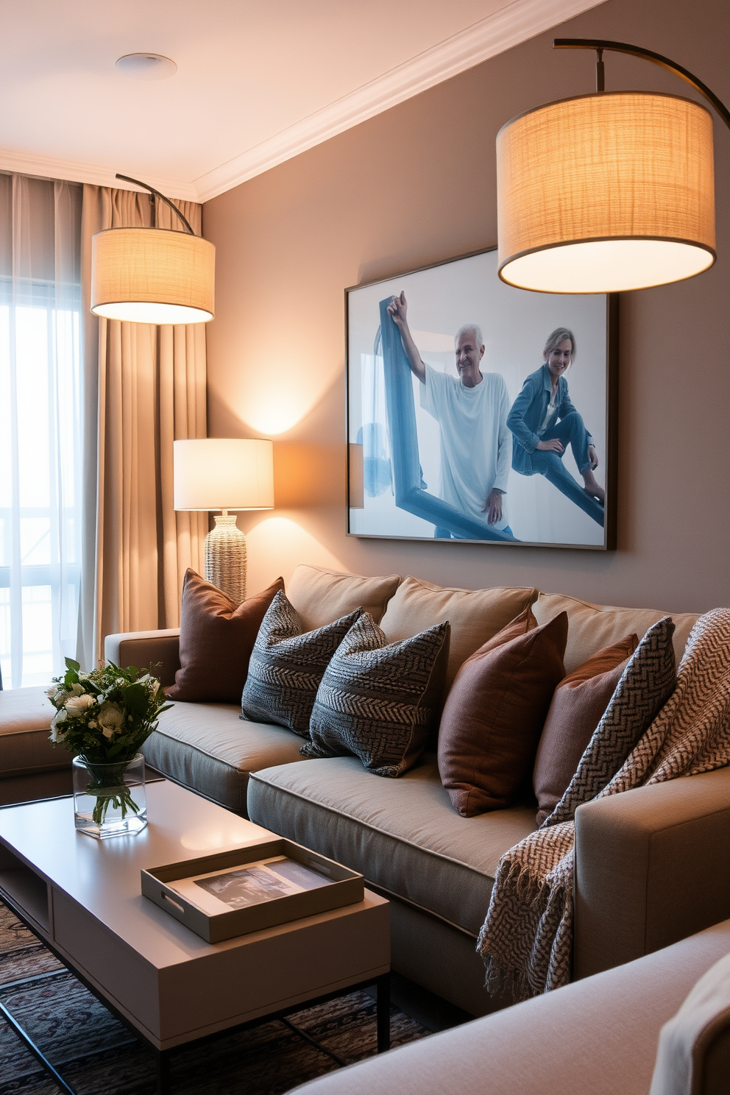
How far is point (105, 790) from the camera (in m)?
2.318
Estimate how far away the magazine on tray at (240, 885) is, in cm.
190.7
